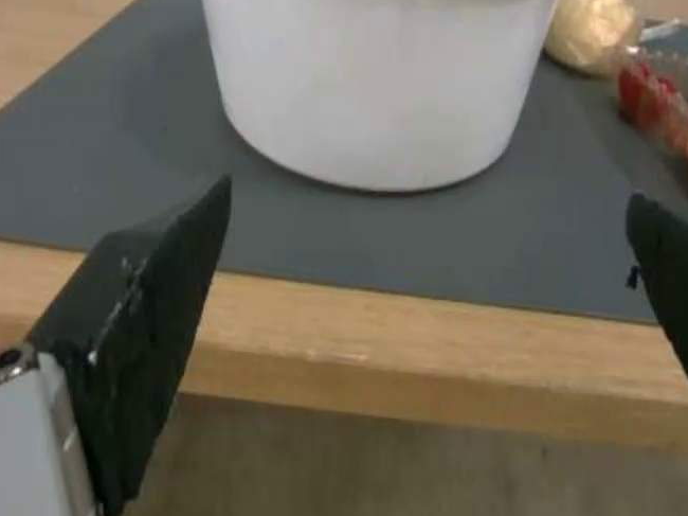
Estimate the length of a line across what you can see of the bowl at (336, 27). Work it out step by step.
Real size ≈ 17.6 cm
Edges: (202, 4), (537, 62)
Apparent size = √((537 - 202)² + (62 - 4)²) = 340 px
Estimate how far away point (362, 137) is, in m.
0.25
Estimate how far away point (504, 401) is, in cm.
20.8
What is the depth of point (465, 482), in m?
1.06
